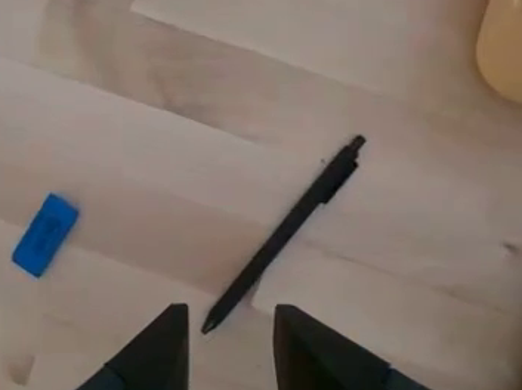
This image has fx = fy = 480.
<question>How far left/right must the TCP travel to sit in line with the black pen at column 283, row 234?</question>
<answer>I'd say 40 millimetres to the right.</answer>
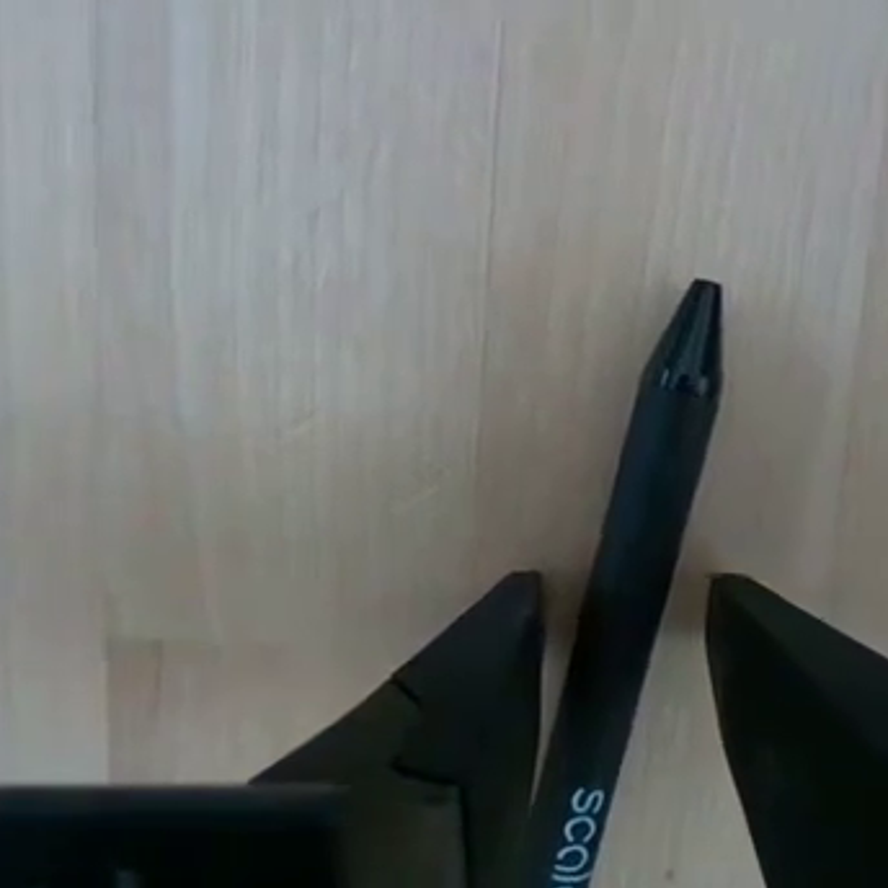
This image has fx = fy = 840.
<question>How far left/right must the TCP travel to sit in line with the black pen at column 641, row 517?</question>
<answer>I'd say 2 millimetres to the right.</answer>
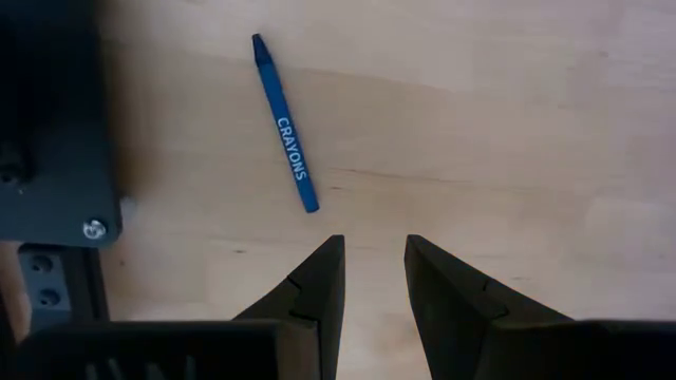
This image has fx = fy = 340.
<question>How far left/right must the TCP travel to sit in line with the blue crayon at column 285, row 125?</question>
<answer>I'd say 36 millimetres to the left.</answer>
